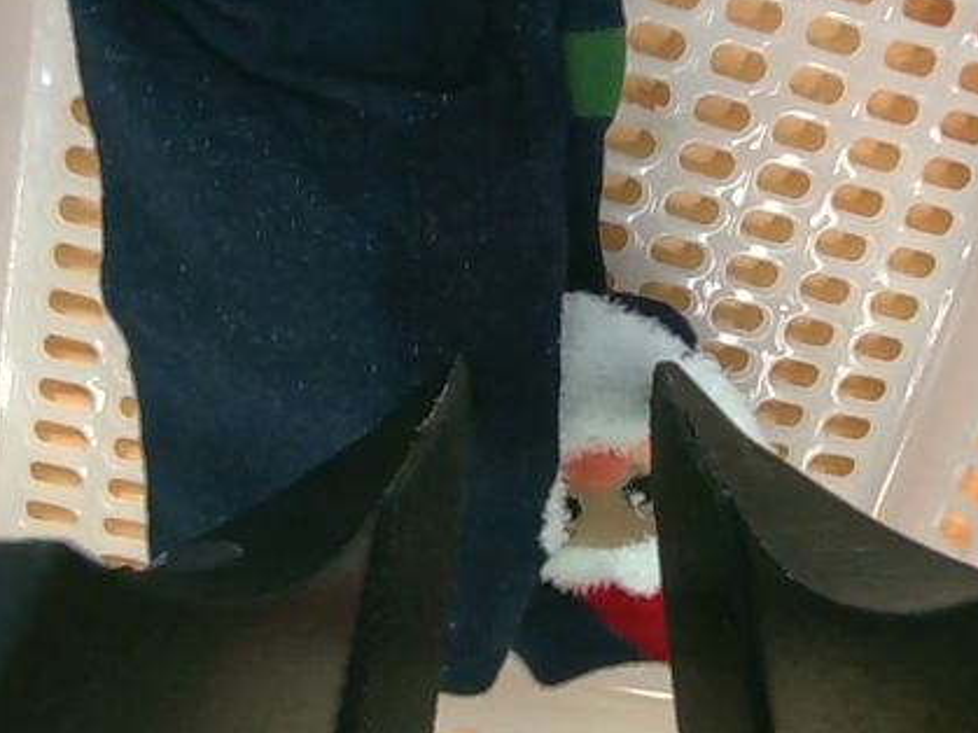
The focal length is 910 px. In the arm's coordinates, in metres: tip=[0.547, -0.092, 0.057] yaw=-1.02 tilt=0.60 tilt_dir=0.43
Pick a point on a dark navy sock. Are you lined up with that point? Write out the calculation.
Dark navy sock: at (318, 157)
Going straight down, the gripper lands at: (559, 381)
Gap right in the picture ≈ -0.036 m
Gap up in the picture ≈ 0.037 m
Picture right, in the arm's axes = (cos(yaw), sin(yaw)) = (cos(-1.02), sin(-1.02)) = (0.523, -0.852)
Picture up, in the arm's axes = (-sin(yaw), cos(yaw)) = (0.852, 0.523)
Move = gap right × picture right + gap up × picture up = -0.036 × (0.523, -0.852) + 0.037 × (0.852, 0.523) = (0.013, 0.050) m
Target = tip + move = (0.547, -0.092) + (0.013, 0.050) = (0.560, -0.042) m
Length of the move = √(0.013² + 0.050²) = 0.052 m
Lined up (within 0.02 m)? 0.052 ≥ 0.02, so no
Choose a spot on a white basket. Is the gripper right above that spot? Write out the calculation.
White basket: at (925, 40)
Going straight down, the gripper lands at: (559, 381)
Gap right in the picture ≈ 0.071 m
Gap up in the picture ≈ 0.053 m
Picture right, in the arm's axes = (cos(yaw), sin(yaw)) = (cos(-1.02), sin(-1.02)) = (0.523, -0.852)
Picture up, in the arm's axes = (-sin(yaw), cos(yaw)) = (0.852, 0.523)
Move = gap right × picture right + gap up × picture up = 0.071 × (0.523, -0.852) + 0.053 × (0.852, 0.523) = (0.082, -0.033) m
Target = tip + move = (0.547, -0.092) + (0.082, -0.033) = (0.629, -0.125) m
Length of the move = √(0.082² + (-0.033)²) = 0.088 m
Lined up (within 0.02 m)? 0.088 ≥ 0.02, so no
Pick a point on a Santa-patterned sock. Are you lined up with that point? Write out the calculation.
Santa-patterned sock: at (610, 496)
Going straight down, the gripper lands at: (559, 381)
Gap right in the picture ≈ 0.009 m
Gap up in the picture ≈ -0.023 m
Picture right, in the arm's axes = (cos(yaw), sin(yaw)) = (cos(-1.02), sin(-1.02)) = (0.523, -0.852)
Picture up, in the arm's axes = (-sin(yaw), cos(yaw)) = (0.852, 0.523)
Move = gap right × picture right + gap up × picture up = 0.009 × (0.523, -0.852) + (-0.023) × (0.852, 0.523) = (-0.015, -0.020) m
Target = tip + move = (0.547, -0.092) + (-0.015, -0.020) = (0.532, -0.112) m
Length of the move = √((-0.015)² + (-0.020)²) = 0.025 m
Lined up (within 0.02 m)? 0.025 ≥ 0.02, so no
